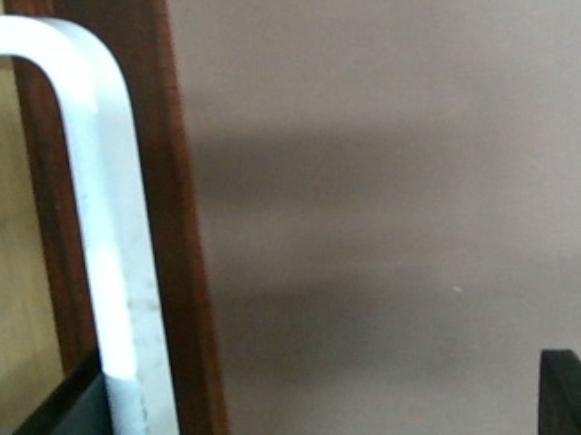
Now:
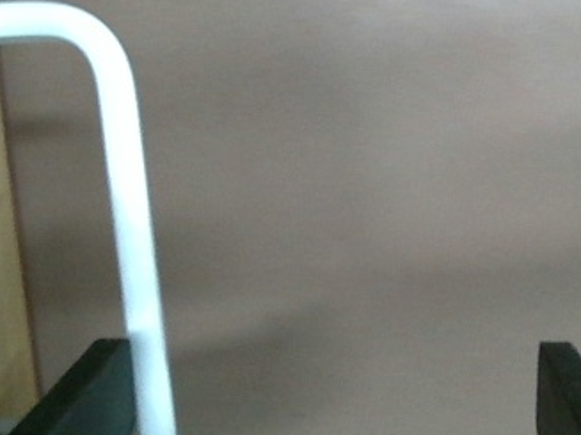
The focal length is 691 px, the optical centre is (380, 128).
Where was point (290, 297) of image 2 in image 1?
out of view
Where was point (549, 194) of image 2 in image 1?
out of view
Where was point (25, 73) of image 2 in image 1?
[505, 6]
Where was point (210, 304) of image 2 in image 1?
out of view
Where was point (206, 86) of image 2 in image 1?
out of view
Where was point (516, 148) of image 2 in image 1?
out of view
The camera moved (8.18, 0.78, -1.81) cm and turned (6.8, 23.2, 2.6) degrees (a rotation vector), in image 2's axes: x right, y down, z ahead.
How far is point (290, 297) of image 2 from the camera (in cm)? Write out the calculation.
Same point in image 1: out of view, so can't triangulate
Depth by eye ≈ 29.7 cm
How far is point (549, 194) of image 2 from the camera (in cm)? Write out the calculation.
Same point in image 1: out of view, so can't triangulate
Depth by eye ≈ 31.8 cm
